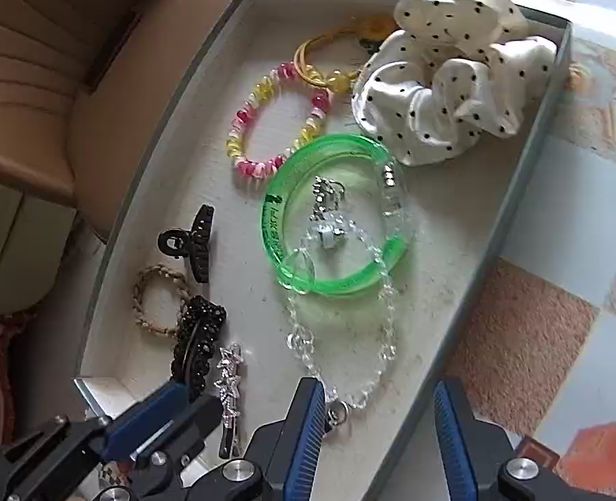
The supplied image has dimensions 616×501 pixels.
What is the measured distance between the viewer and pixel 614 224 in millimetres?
144

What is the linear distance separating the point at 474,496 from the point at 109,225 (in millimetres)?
565

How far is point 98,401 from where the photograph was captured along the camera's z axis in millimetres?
247

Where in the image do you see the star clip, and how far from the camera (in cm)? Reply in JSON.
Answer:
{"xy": [230, 376], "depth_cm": 21.7}

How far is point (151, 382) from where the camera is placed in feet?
0.85

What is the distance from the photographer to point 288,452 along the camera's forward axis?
83mm

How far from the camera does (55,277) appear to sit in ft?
4.63

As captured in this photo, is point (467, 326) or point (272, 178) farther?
point (272, 178)

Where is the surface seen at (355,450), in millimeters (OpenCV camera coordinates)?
(20, 94, 181)

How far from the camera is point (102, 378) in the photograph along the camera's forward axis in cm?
27.3

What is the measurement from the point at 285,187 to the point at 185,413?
0.396 feet

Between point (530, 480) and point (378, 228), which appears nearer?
point (530, 480)

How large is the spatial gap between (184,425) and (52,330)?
154.2cm

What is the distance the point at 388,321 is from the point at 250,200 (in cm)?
10.6

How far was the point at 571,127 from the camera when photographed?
0.529 feet

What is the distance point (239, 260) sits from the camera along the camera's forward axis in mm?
233

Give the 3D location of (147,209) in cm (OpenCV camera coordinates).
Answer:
(-10.7, -2.8, 26.4)

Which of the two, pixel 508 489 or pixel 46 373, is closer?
pixel 508 489
